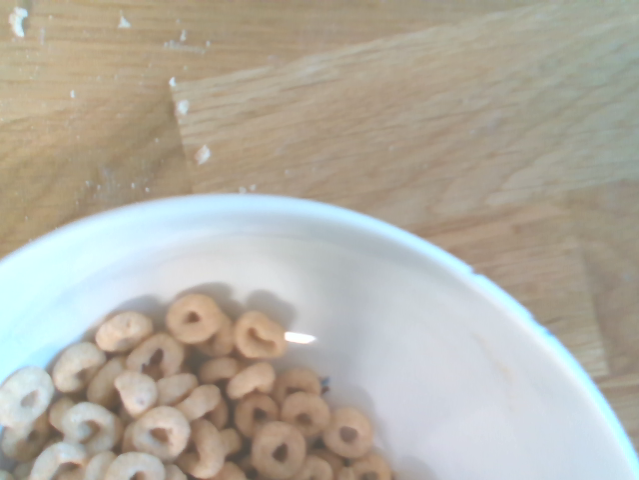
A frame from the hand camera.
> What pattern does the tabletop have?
Wood grain
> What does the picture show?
A white bowl with ring-shaped cereal sits on a wooden surface scattered with crumbs.
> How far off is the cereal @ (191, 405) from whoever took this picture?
Roughly 14.6 centimeters.
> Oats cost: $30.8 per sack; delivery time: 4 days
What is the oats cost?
$30.8 per sack
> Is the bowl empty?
No, partly filled
